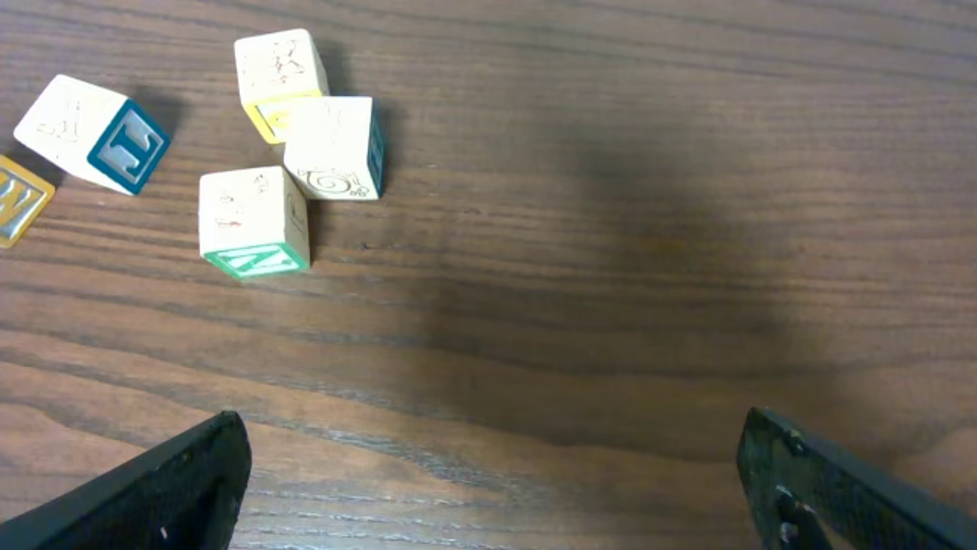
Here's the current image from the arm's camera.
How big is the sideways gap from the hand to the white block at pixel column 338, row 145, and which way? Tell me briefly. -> About 54 millimetres to the left.
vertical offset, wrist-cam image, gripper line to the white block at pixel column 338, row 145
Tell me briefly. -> Approximately 38 millimetres up.
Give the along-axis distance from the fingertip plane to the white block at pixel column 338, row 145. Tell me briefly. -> Still 111 millimetres.
